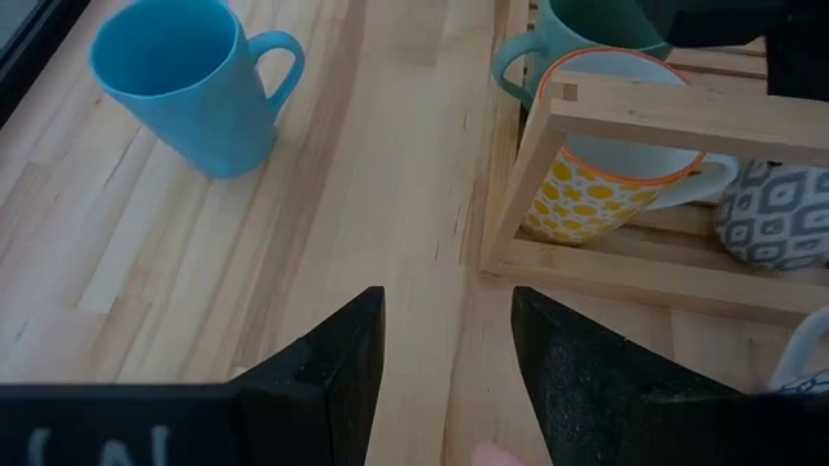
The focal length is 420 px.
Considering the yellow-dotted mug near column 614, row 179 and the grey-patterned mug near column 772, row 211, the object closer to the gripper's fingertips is the yellow-dotted mug.
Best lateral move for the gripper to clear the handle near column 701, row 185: left.
